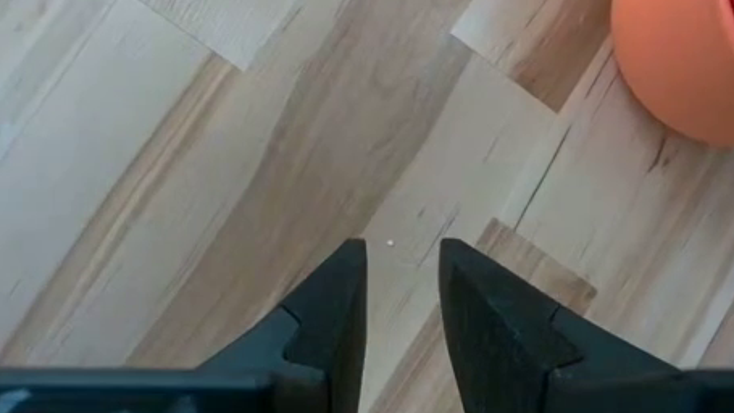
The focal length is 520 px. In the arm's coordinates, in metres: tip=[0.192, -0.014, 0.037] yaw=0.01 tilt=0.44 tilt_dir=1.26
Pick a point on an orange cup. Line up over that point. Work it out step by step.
Orange cup: pixel (697, 78)
Spot straight below the gripper: (372, 247)
Offset right in the image ~ 0.077 m
Offset up in the image ~ 0.044 m
Image right, in the arm's axes = (cos(yaw), sin(yaw)) = (cos(0.01), sin(0.01)) = (1.000, 0.010)
Image up, in the arm's axes = (-sin(yaw), cos(yaw)) = (-0.010, 1.000)
Move = offset right * image right + offset up * image up = 0.077 * (1.000, 0.010) + 0.044 * (-0.010, 1.000) = (0.077, 0.045) m
New position = tip + move = (0.192, -0.014) + (0.077, 0.045) = (0.269, 0.031) m
Length of the move = sqrt(0.077**2 + 0.045**2) = 0.089 m
Lined up already (within 0.02 m)? 0.089 >= 0.02, so no
